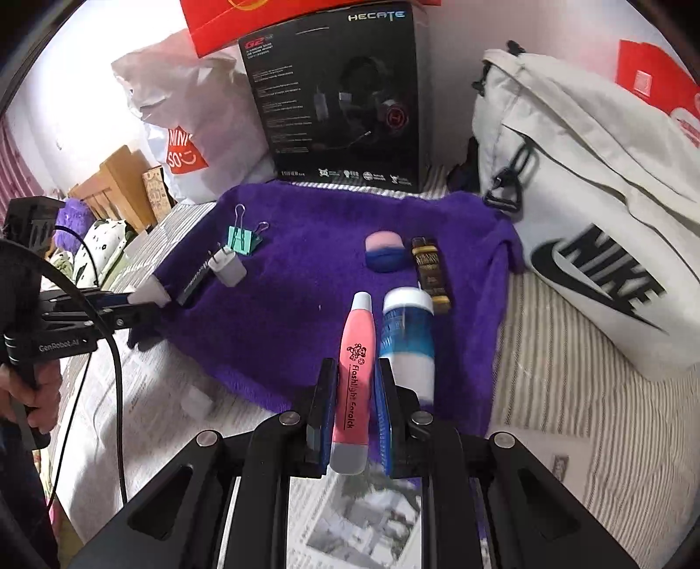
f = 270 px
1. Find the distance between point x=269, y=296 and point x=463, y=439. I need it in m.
approximately 0.208 metres
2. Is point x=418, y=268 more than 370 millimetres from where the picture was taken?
no
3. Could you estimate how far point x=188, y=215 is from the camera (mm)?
approximately 373 millimetres
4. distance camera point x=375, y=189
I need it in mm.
approximately 325 millimetres
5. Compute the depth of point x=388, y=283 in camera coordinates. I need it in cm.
approximately 23.0 centimetres
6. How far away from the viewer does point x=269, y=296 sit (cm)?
approximately 24.0 centimetres
